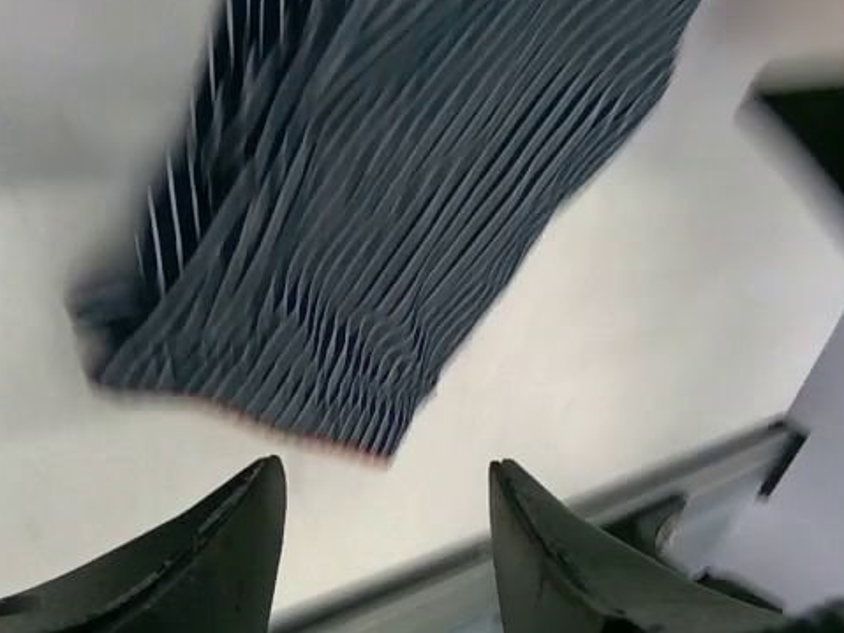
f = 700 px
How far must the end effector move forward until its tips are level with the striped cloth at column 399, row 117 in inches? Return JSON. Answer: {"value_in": 5.7}
